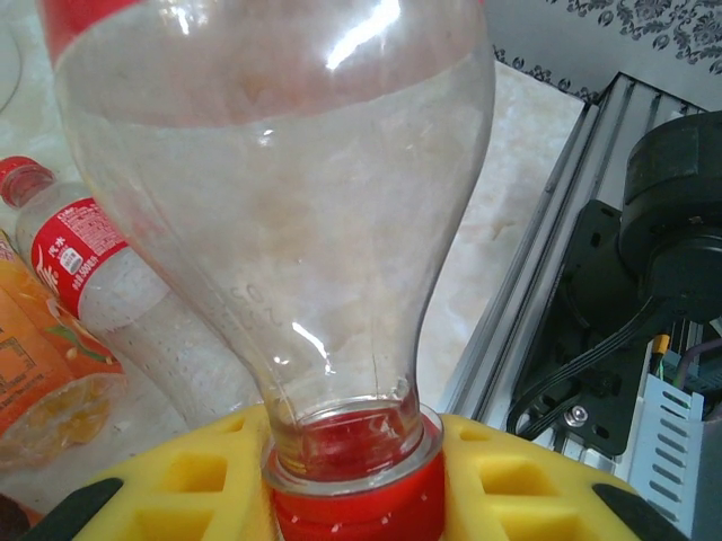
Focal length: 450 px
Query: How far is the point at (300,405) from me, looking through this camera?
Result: 0.069 metres
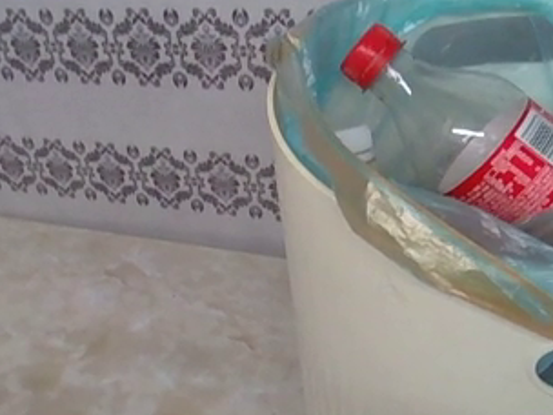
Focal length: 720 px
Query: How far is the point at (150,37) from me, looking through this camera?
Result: 0.616 metres
